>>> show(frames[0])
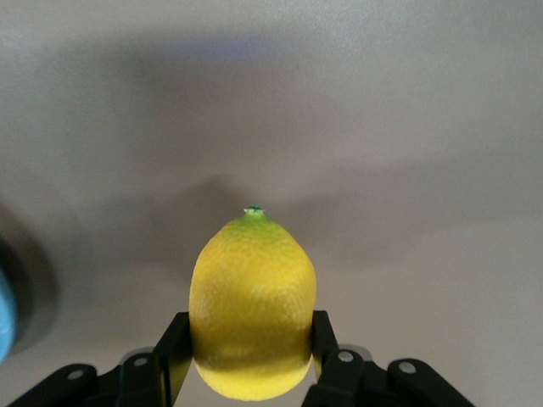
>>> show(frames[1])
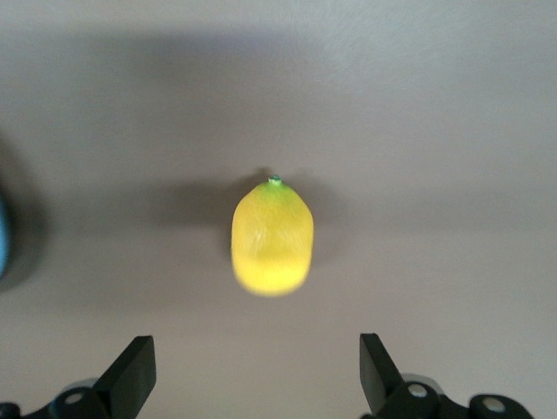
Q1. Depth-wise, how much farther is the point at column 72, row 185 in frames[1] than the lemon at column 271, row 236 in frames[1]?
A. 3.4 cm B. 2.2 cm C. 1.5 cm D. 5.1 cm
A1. D.

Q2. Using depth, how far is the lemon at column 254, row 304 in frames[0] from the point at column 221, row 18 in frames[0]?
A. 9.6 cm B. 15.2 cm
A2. B.

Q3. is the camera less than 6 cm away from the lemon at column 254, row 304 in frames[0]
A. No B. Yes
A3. A.

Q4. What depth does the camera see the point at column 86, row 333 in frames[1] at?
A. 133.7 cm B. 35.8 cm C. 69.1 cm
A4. B.

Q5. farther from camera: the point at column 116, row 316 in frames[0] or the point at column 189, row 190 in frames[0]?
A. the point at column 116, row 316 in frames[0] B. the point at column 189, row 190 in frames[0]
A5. A.

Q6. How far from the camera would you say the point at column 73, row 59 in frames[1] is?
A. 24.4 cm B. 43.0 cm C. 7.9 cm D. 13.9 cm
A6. A.

